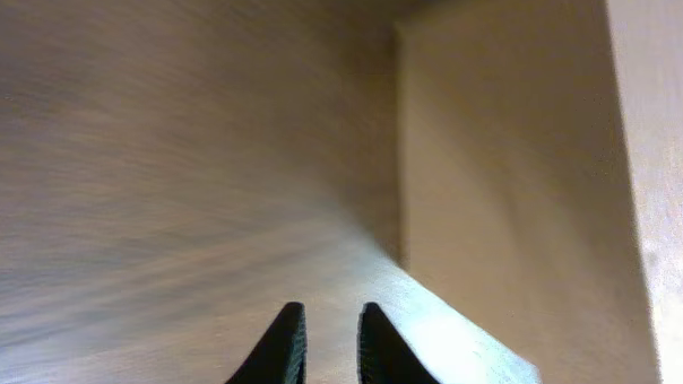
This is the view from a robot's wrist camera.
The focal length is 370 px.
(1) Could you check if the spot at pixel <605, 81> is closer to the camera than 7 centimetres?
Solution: No.
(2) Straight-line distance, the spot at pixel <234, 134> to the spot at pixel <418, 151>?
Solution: Best guess: 9.1 centimetres.
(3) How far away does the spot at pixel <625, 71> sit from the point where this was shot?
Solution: Close to 9.7 centimetres.
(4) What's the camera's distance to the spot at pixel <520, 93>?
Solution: 12.4 centimetres, roughly.
